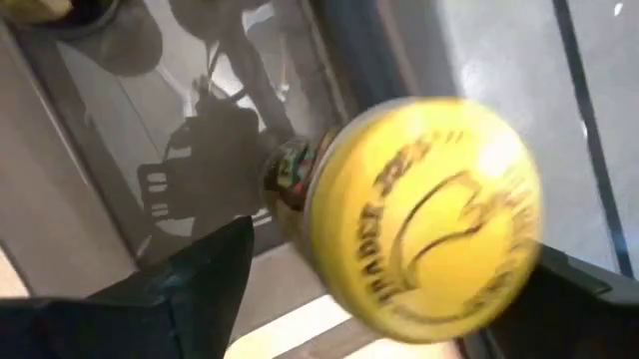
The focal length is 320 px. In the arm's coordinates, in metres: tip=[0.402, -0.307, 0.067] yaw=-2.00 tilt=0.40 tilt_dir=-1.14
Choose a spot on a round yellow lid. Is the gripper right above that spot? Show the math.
Round yellow lid: at (429, 208)
Going straight down, the gripper lands at: (350, 233)
Gap right in the picture ~ -0.002 m
Gap up in the picture ~ 0.016 m
Picture right, in the arm's axes = (cos(yaw), sin(yaw)) = (cos(-2.00), sin(-2.00)) = (-0.416, -0.909)
Picture up, in the arm's axes = (-sin(yaw), cos(yaw)) = (0.909, -0.416)
Move = gap right * picture right + gap up * picture up = -0.002 * (-0.416, -0.909) + 0.016 * (0.909, -0.416) = (0.015, -0.005) m
New position = tip + move = (0.402, -0.307) + (0.015, -0.005) = (0.417, -0.312) m
Length of the move = sqrt(0.015**2 + (-0.005)**2) = 0.016 m
Lined up (within 0.02 m)? 0.016 < 0.02, so yes
